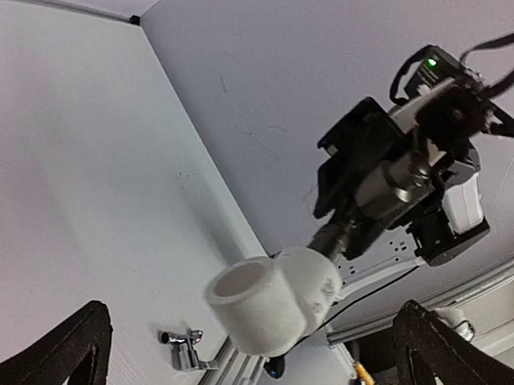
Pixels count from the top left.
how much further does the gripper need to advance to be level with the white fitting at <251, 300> about 0.021 m
